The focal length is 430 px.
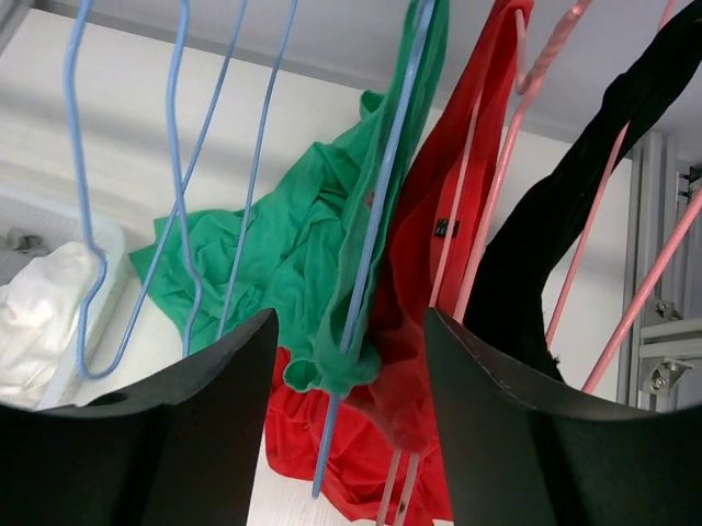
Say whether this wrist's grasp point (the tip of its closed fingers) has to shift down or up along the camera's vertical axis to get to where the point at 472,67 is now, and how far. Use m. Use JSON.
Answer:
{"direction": "up", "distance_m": 0.168}

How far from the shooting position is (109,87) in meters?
0.656

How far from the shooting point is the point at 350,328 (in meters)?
0.203

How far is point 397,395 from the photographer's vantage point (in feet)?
0.680

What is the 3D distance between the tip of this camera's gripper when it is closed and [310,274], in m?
0.391

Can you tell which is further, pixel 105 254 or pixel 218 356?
pixel 105 254

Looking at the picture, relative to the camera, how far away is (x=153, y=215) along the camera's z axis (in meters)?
0.600

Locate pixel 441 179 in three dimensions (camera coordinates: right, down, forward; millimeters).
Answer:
(79, -79, 378)

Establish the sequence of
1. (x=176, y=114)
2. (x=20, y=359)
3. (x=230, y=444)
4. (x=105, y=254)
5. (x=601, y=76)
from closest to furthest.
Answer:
(x=230, y=444)
(x=20, y=359)
(x=105, y=254)
(x=601, y=76)
(x=176, y=114)

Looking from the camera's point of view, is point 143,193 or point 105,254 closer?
point 105,254

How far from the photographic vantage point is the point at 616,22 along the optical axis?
0.486m

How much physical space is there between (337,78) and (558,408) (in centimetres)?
68.8

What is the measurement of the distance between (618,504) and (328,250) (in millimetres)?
506

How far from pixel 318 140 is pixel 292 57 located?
15.9 centimetres

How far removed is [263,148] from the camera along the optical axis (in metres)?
0.632

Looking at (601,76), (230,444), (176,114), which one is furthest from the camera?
(176,114)

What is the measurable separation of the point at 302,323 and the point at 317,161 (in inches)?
8.76

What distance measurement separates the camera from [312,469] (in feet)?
1.667

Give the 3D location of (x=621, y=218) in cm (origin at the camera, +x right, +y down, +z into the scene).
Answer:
(38.9, -7.2, 61.3)

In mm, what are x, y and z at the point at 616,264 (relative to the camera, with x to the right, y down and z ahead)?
(370, -6, 593)

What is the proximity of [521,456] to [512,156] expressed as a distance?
0.646 meters

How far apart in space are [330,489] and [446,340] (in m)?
0.415

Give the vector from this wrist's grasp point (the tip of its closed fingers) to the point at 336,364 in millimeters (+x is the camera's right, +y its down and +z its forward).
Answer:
(-6, 29, 57)

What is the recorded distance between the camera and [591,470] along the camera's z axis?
5.1cm

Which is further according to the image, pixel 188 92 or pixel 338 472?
pixel 188 92

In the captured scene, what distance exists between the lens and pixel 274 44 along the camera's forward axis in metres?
0.656

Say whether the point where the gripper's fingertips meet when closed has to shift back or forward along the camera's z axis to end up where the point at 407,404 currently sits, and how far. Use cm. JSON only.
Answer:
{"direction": "forward", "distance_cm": 5.1}
